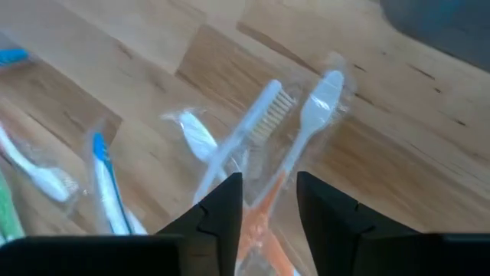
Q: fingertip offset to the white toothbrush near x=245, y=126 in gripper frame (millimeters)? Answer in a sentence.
Move the gripper 13 mm to the left, 10 mm up and 44 mm forward.

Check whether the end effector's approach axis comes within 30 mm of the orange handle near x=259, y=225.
No

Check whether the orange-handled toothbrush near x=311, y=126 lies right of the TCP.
Yes

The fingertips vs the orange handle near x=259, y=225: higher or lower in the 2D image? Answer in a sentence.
In the 2D image, the fingertips appear higher than the orange handle near x=259, y=225.

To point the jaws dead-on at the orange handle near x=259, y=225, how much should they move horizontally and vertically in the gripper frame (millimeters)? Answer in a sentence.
The in-plane displacement from the gripper axis to the orange handle near x=259, y=225 amounts to 5 mm to the left and 44 mm down.

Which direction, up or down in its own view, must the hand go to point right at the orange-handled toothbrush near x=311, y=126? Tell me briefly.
Up, in the image.

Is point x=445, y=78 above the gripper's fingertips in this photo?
Yes.

